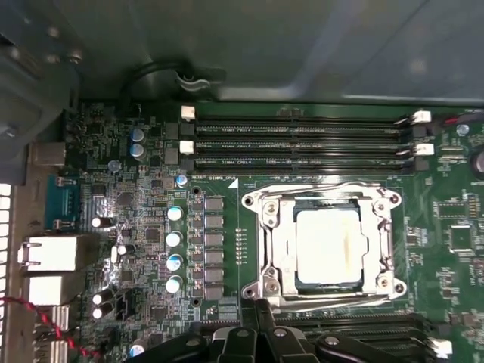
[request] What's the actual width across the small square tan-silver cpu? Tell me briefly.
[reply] 4.4cm wide.
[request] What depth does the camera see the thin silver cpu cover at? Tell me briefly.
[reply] Approximately 17.8cm.
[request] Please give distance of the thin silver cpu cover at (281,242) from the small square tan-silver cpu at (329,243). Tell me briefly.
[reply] About 2.8cm, straight-line.
